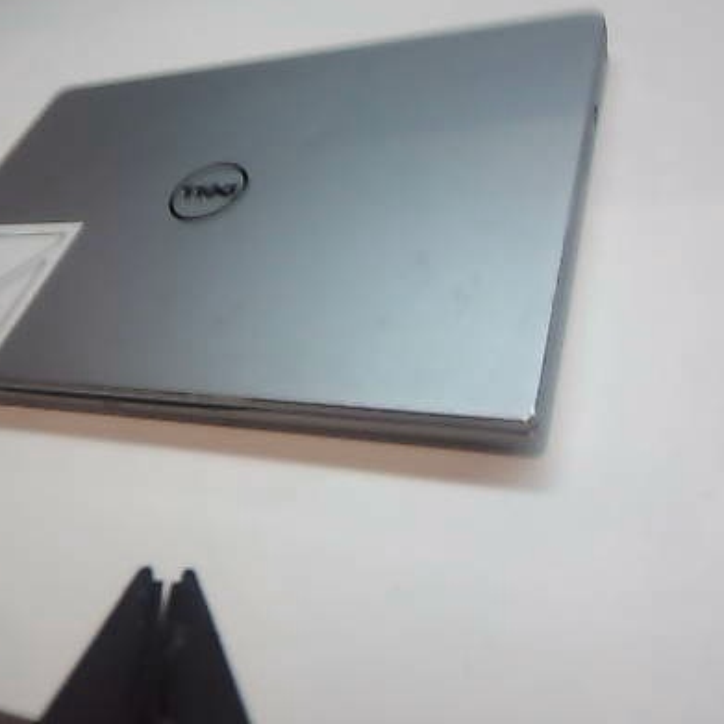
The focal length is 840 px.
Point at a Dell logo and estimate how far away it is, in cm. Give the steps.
Position in the image: (213, 186)
Edges: (171, 208), (244, 172)
Span in the image = √((244 - 171)² + (208 - 172)²) = 81 px
Real span ≈ 3.8 cm
Distance from the camera = focal length × real span / span in the image = 840 × 3.8 / 81 = 39.4 cm
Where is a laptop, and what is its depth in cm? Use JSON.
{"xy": [321, 241], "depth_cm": 33.9}
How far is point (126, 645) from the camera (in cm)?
8.3
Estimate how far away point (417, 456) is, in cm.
27.4
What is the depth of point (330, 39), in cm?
49.8
